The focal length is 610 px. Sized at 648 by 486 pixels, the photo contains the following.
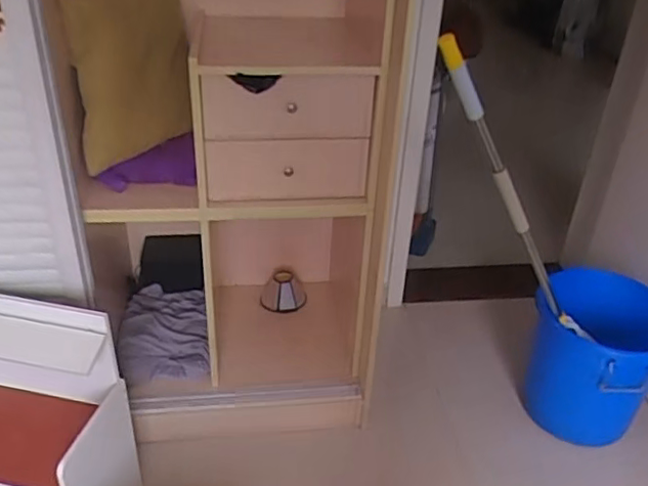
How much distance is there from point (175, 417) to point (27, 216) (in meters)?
0.671

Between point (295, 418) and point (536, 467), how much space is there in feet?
2.364

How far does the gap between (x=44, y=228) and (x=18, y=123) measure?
0.237 metres

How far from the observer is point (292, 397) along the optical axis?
1.683 metres

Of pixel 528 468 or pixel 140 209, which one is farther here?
pixel 528 468

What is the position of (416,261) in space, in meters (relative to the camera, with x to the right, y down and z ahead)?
(0.358, 0.072, 2.366)

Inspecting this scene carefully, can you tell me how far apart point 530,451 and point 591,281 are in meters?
0.532

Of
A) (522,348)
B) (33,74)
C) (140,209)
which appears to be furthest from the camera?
(522,348)

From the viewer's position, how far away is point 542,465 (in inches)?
69.46

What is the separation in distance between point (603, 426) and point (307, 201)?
1044 mm

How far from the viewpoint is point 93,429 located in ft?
4.573

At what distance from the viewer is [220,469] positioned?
168.9 cm

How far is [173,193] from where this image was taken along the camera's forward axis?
1479mm

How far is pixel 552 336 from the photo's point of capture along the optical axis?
1666 millimetres

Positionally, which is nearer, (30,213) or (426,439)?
(30,213)

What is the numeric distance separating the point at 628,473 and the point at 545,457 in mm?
223

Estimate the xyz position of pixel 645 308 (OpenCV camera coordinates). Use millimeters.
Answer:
(841, 171, 1592)

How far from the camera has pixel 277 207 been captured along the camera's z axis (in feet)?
4.607

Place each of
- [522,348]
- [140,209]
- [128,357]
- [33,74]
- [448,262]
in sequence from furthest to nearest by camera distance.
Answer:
[448,262] > [522,348] > [128,357] > [140,209] > [33,74]

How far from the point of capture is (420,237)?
234.1 cm

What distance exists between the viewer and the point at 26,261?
1.324 metres

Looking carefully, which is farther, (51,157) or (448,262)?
(448,262)

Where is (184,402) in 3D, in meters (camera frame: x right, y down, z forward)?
(-0.377, 0.433, 1.647)
